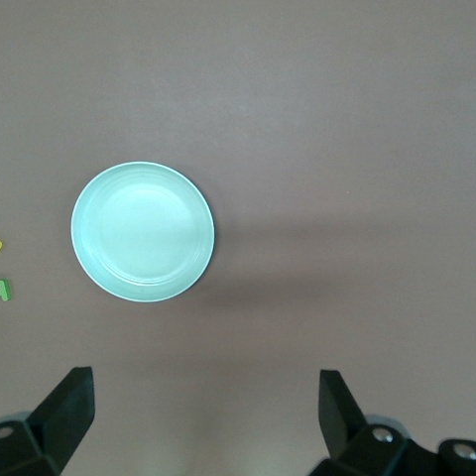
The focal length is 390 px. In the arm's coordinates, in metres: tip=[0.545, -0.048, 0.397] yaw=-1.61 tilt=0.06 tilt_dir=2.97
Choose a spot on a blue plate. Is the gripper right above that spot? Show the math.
Blue plate: at (144, 235)
Going straight down, the gripper lands at: (227, 233)
Gap right in the image ~ -0.119 m
Gap up in the image ~ 0.000 m
Image right, in the arm's axes = (cos(yaw), sin(yaw)) = (cos(-1.61), sin(-1.61)) = (-0.039, -0.999)
Image up, in the arm's axes = (-sin(yaw), cos(yaw)) = (0.999, -0.039)
Move = gap right * image right + gap up * image up = -0.119 * (-0.039, -0.999) + 0.000 * (0.999, -0.039) = (0.005, 0.119) m
New position = tip + move = (0.545, -0.048) + (0.005, 0.119) = (0.550, 0.071) m
Length of the move = sqrt(0.005**2 + 0.119**2) = 0.119 m
Lined up (within 0.02 m)? 0.119 >= 0.02, so no
